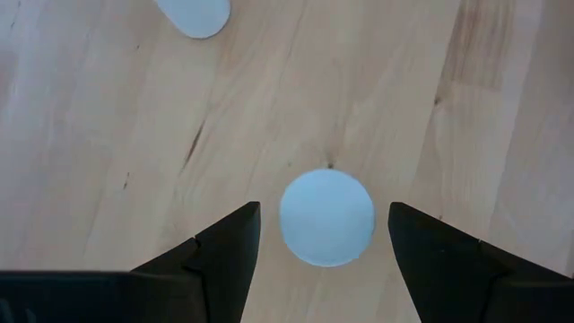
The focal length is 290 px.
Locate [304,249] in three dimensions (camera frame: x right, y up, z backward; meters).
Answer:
(0.005, -0.030, -0.102)

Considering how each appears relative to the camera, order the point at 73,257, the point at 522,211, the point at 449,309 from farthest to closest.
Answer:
the point at 73,257 → the point at 522,211 → the point at 449,309

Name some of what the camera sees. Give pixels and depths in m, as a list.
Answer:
- bottle [326,218]: 0.103 m

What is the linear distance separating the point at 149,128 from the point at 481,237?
8.34 inches

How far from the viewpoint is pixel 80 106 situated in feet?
0.646

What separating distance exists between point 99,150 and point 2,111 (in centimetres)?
8.1

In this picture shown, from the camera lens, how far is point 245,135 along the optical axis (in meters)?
0.182

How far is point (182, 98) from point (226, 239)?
143mm

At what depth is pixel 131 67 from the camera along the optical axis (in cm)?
19.5

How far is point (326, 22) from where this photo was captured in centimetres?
18.3

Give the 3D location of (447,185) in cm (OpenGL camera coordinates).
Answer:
(9.1, -1.2, -16.7)

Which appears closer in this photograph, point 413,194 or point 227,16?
point 413,194

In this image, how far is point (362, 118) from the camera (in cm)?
17.5

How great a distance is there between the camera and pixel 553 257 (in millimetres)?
157

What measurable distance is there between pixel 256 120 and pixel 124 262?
0.405ft

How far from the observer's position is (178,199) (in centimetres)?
18.3

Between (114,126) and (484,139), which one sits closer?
(484,139)

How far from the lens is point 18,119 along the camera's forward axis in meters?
0.201
